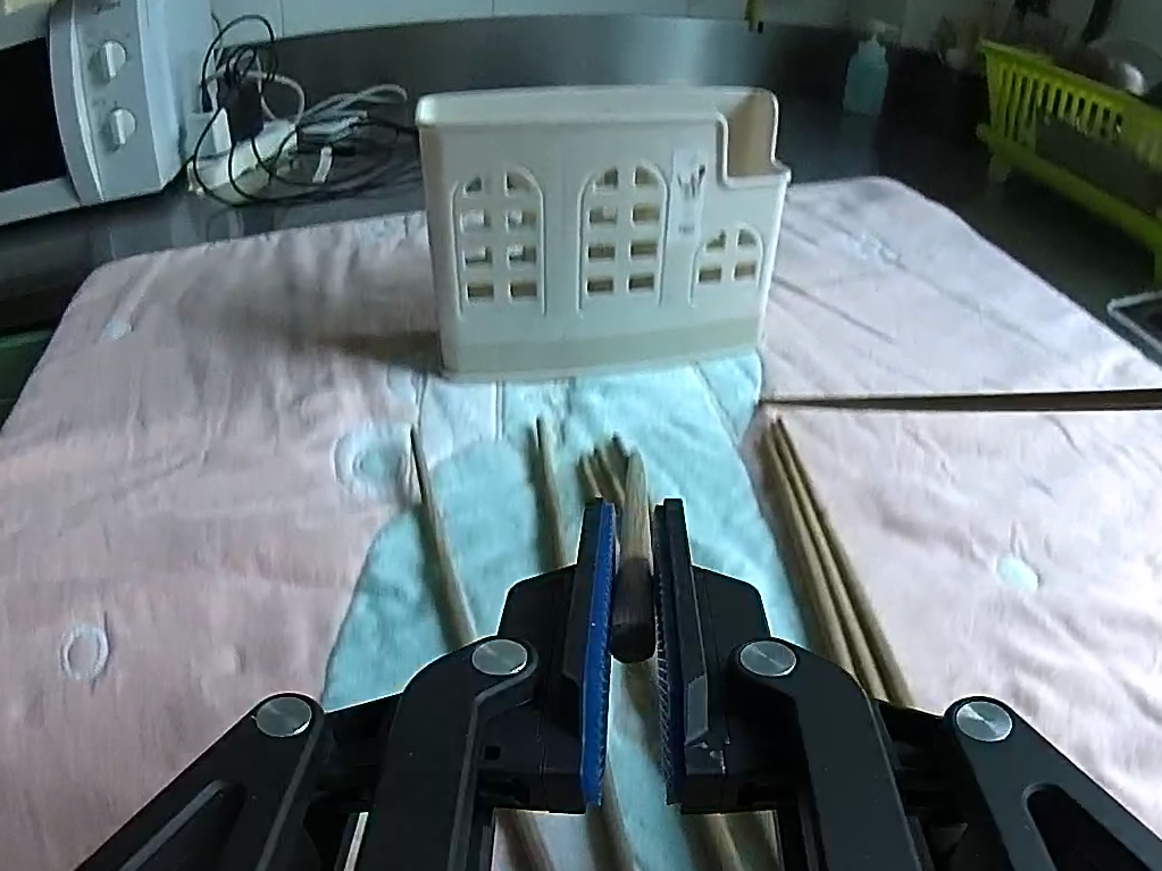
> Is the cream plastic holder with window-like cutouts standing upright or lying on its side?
It is standing upright.
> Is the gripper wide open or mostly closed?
Mostly closed, around a stick
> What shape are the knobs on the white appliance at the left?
Round
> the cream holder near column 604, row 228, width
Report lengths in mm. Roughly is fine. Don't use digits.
One hundred eighty-eight millimetres
